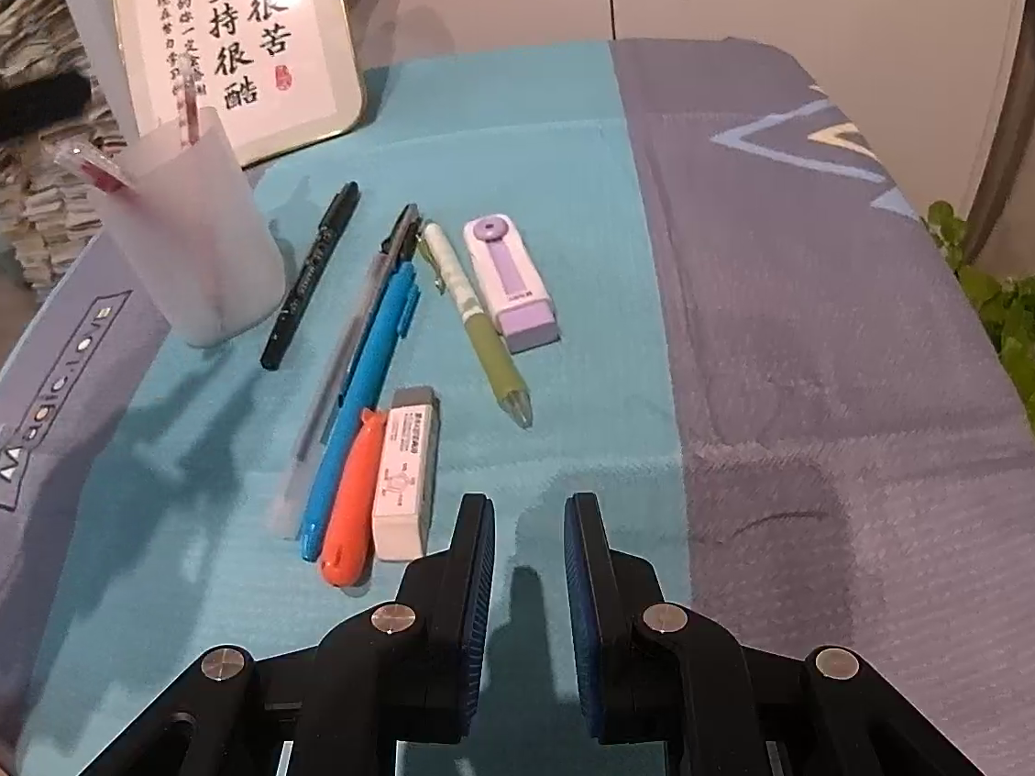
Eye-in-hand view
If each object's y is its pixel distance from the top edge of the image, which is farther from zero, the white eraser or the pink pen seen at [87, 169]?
the white eraser
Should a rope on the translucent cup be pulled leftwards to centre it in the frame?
no
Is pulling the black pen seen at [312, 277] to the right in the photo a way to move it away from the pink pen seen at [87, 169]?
yes
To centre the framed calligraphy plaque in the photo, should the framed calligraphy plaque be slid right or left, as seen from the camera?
right
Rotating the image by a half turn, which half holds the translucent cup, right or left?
right
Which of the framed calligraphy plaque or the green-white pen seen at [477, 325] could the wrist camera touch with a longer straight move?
the framed calligraphy plaque
